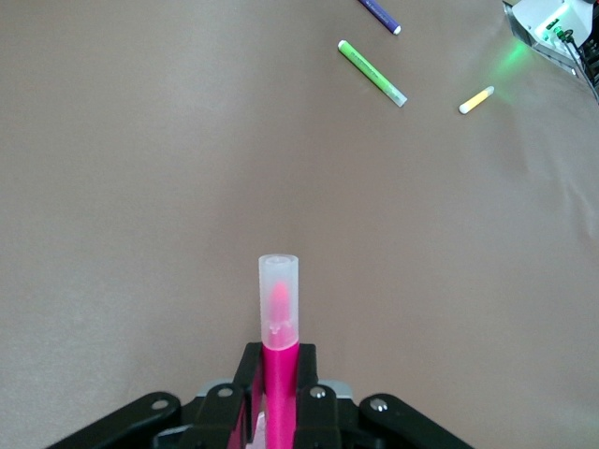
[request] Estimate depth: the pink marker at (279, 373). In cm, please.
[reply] 14.8 cm
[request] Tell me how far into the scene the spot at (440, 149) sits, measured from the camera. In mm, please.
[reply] 525 mm
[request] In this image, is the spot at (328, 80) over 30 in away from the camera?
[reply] No
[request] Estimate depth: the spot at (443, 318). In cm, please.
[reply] 37.9 cm
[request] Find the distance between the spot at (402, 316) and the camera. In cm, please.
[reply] 36.0 cm
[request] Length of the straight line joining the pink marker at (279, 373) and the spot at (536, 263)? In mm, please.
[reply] 475 mm
